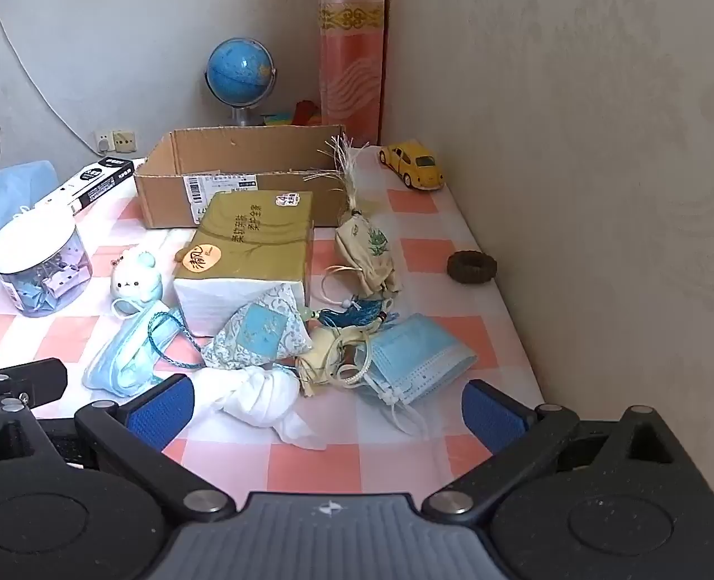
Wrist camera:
Please report the distance between the lens and the surface at column 7, row 320. [centimeters] Reply in plain English.
The distance from the camera to the surface at column 7, row 320 is 30.7 centimetres.
For this photo, is the surface at column 331, row 102 or the surface at column 604, row 344 closer to the camera? Reply in plain English.
Between the surface at column 331, row 102 and the surface at column 604, row 344, the one closer to the camera is the surface at column 604, row 344.
Estimate how far from the lens the surface at column 538, row 373 is. [centimeters] Reply in plain English.
The distance from the camera to the surface at column 538, row 373 is 30.5 centimetres.
Between the surface at column 88, row 286 and the surface at column 285, row 145, which is nearer the lens? Reply in plain English.
Of the surface at column 285, row 145 and the surface at column 88, row 286, the one in front from the camera's view is the surface at column 88, row 286.
What's the z-distance of the surface at column 247, row 437 from the camera? [centimeters] Reply in plain English.
The camera's distance to the surface at column 247, row 437 comes out to 25.0 centimetres.
